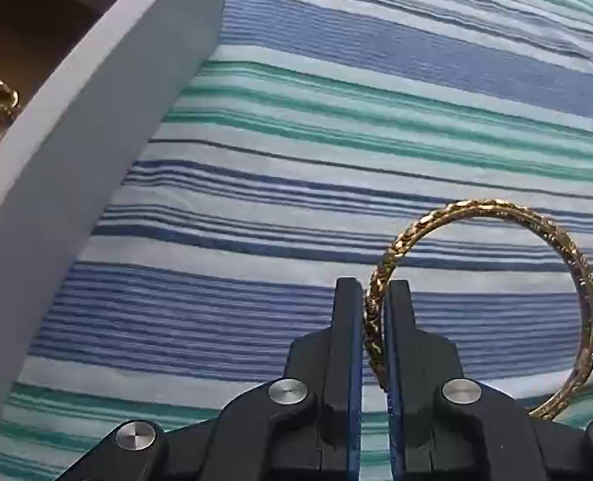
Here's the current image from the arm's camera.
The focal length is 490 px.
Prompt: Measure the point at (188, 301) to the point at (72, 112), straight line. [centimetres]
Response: 11.5

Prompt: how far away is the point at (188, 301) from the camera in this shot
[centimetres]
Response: 25.2

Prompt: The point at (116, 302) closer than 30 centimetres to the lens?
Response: Yes

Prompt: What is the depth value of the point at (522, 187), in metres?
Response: 0.319

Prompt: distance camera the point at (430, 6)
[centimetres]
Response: 36.2

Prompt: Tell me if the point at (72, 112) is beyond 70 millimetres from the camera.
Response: Yes

